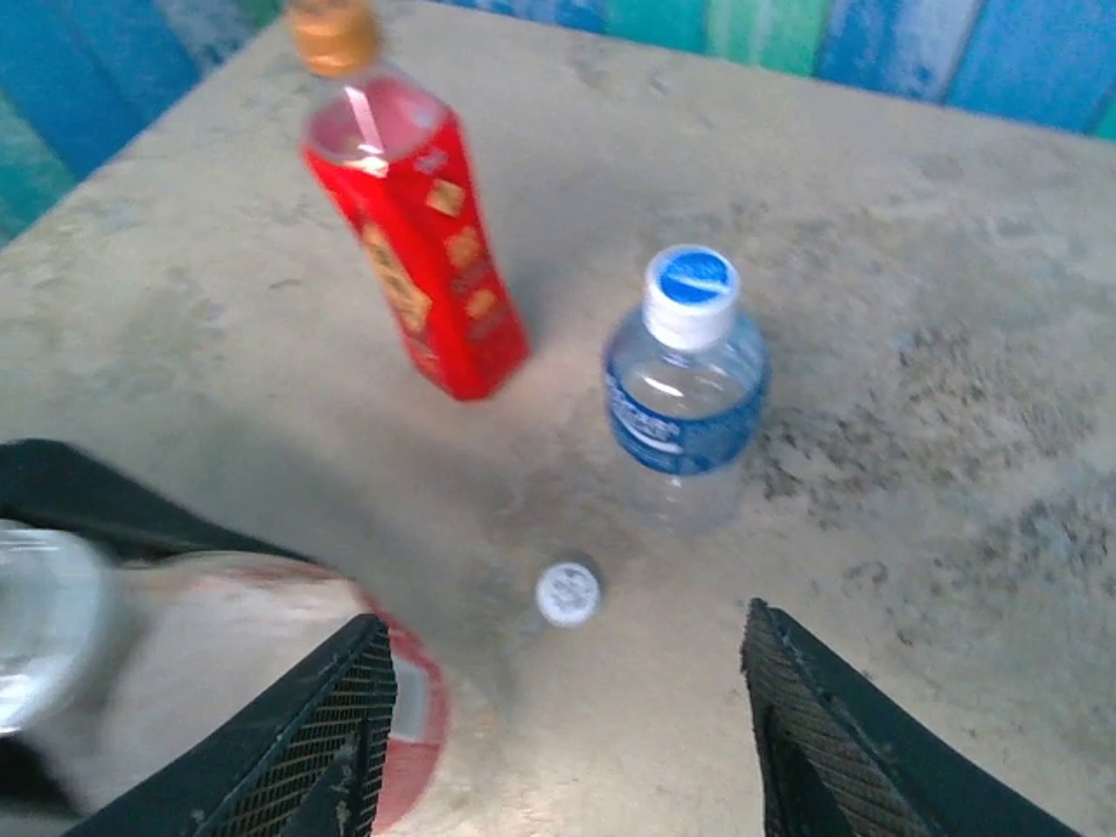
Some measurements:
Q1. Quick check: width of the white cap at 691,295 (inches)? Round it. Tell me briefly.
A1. I'd put it at 1in.

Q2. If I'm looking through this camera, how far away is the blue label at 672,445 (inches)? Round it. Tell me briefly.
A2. It's roughly 11in from the lens.

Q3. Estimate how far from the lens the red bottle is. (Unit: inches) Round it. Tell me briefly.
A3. About 10in from the camera.

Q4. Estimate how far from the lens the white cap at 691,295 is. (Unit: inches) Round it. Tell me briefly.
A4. I'd say 9in.

